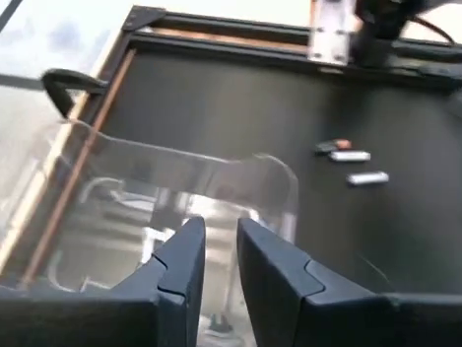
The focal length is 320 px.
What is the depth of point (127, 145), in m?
0.432
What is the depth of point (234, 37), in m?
0.509
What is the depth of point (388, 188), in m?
0.381
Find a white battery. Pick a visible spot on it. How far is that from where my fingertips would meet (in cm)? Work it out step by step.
Where the fingertips would meet: pixel (221, 234), depth ≈ 11.0 cm
White battery: pixel (373, 176), depth ≈ 38.5 cm
Forward = object depth − fingertip depth = 38.5 − 11.0 = 27.5 cm
Right of the fingertips ≈ 21.1 cm
Down from the fingertips ≈ -2.1 cm
Distance = √(forward² + right² + down²) = √(27.5² + 21.1² + (-2.1)²) = 34.7 cm
